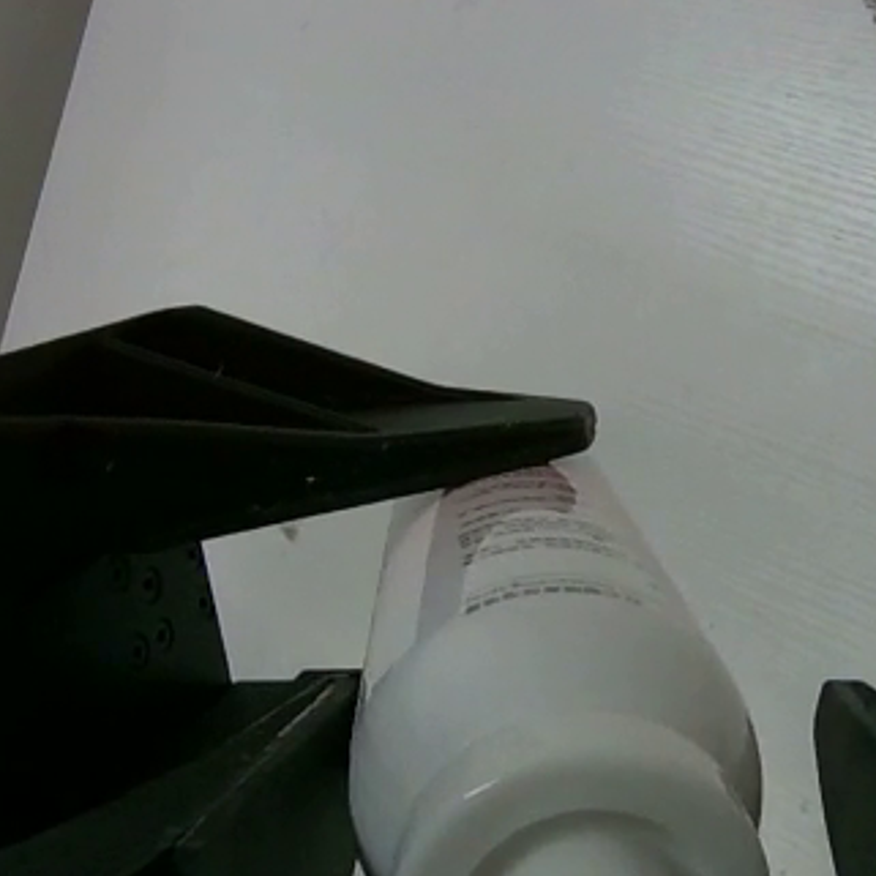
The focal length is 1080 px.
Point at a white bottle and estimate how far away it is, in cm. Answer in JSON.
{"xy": [555, 751], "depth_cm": 9.1}
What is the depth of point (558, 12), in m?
0.469
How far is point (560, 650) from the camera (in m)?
0.105
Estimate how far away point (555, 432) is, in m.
0.170
